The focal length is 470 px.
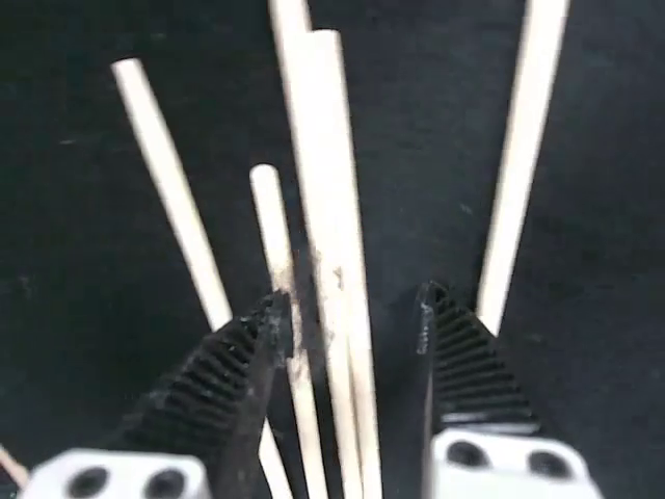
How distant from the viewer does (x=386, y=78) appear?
108 millimetres

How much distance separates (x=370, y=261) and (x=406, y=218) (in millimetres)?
15

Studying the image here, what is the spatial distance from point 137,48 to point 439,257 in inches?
3.43

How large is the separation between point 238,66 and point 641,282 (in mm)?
117

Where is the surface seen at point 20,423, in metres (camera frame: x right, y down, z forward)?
(-0.092, 0.054, 0.141)

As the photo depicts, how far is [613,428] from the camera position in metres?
0.143

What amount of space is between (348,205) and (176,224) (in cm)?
4.3

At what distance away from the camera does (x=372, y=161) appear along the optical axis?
11.4cm

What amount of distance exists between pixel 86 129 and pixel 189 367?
0.061 meters

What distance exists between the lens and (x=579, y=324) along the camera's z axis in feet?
0.429

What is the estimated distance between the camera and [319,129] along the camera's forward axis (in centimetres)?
11.1

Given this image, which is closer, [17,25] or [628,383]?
[17,25]

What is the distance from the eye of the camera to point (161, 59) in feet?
0.348

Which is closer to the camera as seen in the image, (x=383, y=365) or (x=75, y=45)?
(x=75, y=45)

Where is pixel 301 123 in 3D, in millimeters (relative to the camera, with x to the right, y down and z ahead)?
(-6, -28, 110)

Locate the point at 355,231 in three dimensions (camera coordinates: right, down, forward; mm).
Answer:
(7, -3, 120)

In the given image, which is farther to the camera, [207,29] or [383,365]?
[383,365]

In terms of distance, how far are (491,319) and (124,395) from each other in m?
0.107

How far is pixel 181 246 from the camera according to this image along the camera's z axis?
121 mm

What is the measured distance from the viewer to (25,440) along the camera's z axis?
0.470 ft

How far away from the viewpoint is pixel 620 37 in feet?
0.345
